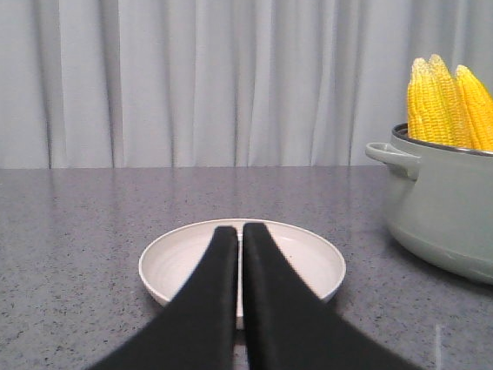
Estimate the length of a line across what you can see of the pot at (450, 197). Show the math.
True size ≈ 12.1 cm
Opposite edges: (433, 264), (464, 148)
Size in the image = √((464 - 433)² + (264 - 148)²) = 120 px
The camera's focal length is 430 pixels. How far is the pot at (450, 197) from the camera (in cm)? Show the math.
Distance from the camera = focal length × true size / size in the image = 430 × 12.1 / 120 = 43.4 cm
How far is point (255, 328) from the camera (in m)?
0.077
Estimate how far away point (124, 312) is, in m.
0.380
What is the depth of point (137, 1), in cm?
81.2
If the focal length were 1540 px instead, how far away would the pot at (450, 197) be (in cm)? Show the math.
Distance from the camera = focal length × true size / size in the image = 1540 × 12.1 / 120 = 155.3 cm
